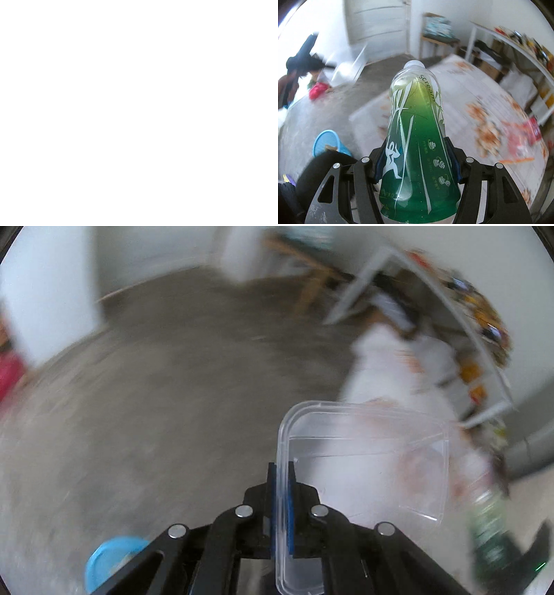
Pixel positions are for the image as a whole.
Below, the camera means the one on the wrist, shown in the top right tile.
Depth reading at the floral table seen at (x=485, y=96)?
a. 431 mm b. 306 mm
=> b.
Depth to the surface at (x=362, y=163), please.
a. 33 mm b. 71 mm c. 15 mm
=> b.
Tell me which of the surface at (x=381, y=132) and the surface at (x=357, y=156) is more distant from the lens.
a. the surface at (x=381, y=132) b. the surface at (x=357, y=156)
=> b.
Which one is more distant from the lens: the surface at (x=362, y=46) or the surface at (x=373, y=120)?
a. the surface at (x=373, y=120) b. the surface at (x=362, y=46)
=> b.
